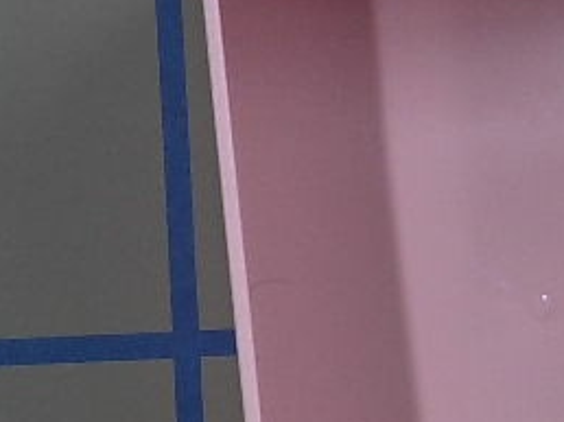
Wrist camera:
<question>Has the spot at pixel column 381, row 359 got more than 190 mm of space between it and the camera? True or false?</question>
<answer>true</answer>
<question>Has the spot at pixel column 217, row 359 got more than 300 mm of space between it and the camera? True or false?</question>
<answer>true</answer>
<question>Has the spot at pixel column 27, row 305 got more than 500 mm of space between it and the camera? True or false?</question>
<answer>false</answer>
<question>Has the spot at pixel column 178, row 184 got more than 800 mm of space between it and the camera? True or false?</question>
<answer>false</answer>
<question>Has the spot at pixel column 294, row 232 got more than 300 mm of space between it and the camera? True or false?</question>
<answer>true</answer>
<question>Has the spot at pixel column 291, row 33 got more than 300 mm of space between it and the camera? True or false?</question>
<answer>true</answer>
